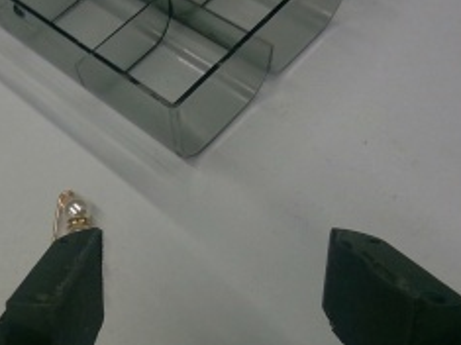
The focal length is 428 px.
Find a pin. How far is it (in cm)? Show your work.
Location: (71, 212)
Edges: (55, 216), (88, 205)
Apparent span = √((88 − 55)² + (216 − 205)²) = 35 px
Physical span ≈ 1.5 cm
Distance from the camera = focal length × physical span ÷ apparent span = 428 × 1.5 ÷ 35 = 18.3 cm
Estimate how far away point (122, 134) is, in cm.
20.1
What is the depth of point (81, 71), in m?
0.190
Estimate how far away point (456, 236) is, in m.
0.166
